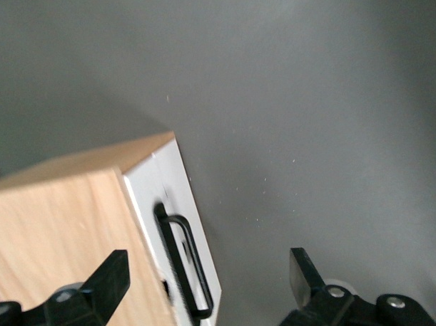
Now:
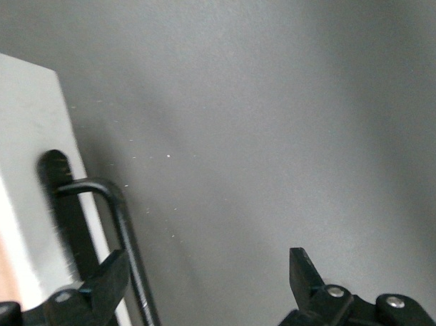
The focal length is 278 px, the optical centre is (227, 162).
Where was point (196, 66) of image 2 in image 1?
[315, 103]
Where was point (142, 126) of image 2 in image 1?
[276, 143]
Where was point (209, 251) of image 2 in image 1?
[316, 222]
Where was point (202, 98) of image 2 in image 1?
[317, 124]
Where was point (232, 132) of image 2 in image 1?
[337, 145]
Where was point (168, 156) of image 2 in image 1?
[293, 161]
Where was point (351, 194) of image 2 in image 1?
[421, 186]
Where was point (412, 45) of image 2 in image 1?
out of view
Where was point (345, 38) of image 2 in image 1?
[426, 78]
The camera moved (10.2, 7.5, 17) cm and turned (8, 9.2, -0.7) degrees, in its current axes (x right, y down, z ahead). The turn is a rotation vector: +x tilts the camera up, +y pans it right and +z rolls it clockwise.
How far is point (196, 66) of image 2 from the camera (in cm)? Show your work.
Match in image 1: (315, 103)
Lens distortion: small
With the camera's turn undone = (315, 103) rotated by (-8, -9.2, 0.7) degrees = (267, 145)
Shift in y = 145 - 66 = 79 px
Pixels from centre = 145 - 162 = -17 px
Depth = (focal length * move down - pixels from centre * move ahead) / shift = (278 * 7.5 - (-17) * 17) / 79 = (2085 - (-289)) / 79 = 2374 / 79 = 30.1 cm
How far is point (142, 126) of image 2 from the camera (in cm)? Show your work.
Match in image 1: (276, 143)
Lens distortion: small
With the camera's turn undone = (276, 143) rotated by (-8, -9.2, 0.7) degrees = (231, 182)
Shift in x = 231 - 142 = 89 px
Pixels from centre = 231 - 227 = 4 px
Depth = (focal length * move right - pixels from centre * move ahead) / shift = (278 * 10.2 - 4 * 17) / 89 = (2835.6 - 68) / 89 = 2767.6 / 89 = 31.1 cm
